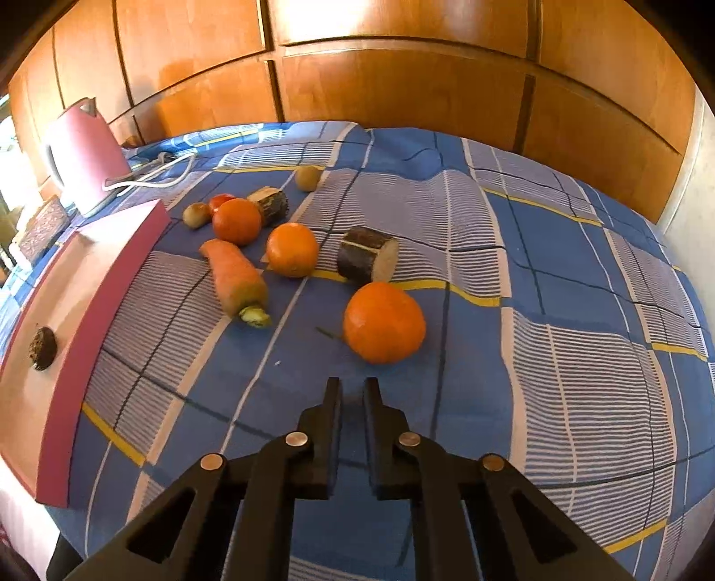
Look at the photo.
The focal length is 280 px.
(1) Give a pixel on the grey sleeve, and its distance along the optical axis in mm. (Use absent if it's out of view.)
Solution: absent
